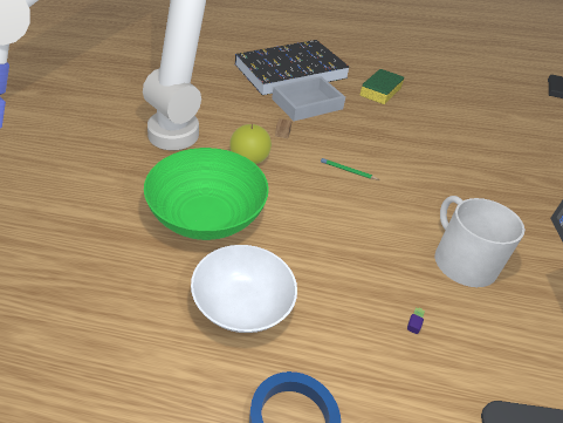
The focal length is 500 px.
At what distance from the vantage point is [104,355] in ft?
2.039

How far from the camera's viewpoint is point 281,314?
671mm

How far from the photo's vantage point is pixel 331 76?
46.12 inches

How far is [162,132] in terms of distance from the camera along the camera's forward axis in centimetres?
91.4

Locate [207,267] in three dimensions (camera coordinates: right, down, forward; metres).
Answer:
(-0.107, 0.080, 0.706)

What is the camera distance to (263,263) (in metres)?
0.729

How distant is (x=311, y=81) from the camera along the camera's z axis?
1118mm

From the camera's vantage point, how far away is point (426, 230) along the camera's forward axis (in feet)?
2.807

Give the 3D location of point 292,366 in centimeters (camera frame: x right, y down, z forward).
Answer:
(1.0, 19.5, 64.9)

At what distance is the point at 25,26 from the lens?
2.040 ft

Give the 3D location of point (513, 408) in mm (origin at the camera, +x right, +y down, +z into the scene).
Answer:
(265, 228, 642)

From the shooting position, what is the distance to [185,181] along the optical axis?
0.846 metres
